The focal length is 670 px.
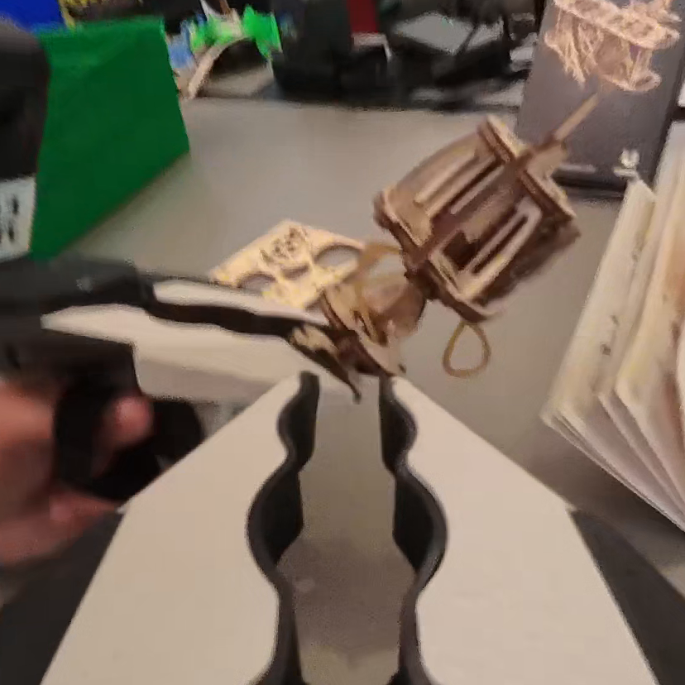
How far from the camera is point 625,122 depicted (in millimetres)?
434

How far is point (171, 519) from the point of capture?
0.091m

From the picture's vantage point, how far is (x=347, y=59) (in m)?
0.695

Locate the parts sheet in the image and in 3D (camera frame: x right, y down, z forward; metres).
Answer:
[291, 258], at (-0.033, -0.049, 0.467)

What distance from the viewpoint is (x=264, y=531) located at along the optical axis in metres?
0.094

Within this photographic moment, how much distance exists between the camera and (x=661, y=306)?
0.814ft

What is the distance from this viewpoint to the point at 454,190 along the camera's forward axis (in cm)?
17.3
